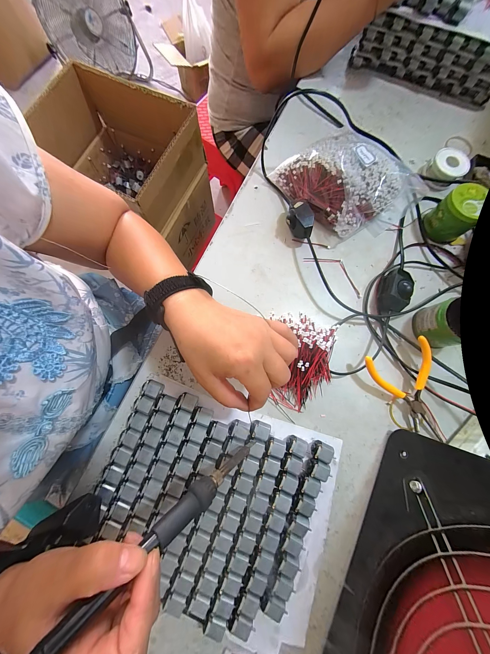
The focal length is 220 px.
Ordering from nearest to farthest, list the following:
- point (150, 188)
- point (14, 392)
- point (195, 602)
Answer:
point (14, 392) < point (195, 602) < point (150, 188)

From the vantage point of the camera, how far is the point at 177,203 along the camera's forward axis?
0.455m

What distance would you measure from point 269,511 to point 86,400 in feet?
0.741

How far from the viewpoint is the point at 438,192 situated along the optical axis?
0.353 metres

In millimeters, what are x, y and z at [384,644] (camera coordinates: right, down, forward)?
(117, 265, 182)

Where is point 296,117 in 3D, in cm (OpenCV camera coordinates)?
(8.8, -36.3, 37.8)

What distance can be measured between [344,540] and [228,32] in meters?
0.882

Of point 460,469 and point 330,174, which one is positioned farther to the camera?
point 330,174

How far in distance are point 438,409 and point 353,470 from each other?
0.461ft

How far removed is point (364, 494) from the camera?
0.855ft

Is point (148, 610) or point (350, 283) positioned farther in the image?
point (350, 283)

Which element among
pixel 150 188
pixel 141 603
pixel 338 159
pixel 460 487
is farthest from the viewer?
pixel 150 188

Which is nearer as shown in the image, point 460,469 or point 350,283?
point 460,469

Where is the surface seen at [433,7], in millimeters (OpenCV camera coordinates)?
(284, -480, 328)

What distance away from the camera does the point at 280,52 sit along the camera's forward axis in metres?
0.371

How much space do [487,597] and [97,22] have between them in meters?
2.112

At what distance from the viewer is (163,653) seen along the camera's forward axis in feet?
0.739

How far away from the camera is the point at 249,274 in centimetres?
31.9

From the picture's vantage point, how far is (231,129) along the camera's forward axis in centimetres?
58.6

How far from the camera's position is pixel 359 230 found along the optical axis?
13.10 inches

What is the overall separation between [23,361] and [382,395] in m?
0.371

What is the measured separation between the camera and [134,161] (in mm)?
563

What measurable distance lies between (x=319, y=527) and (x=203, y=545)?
130 mm
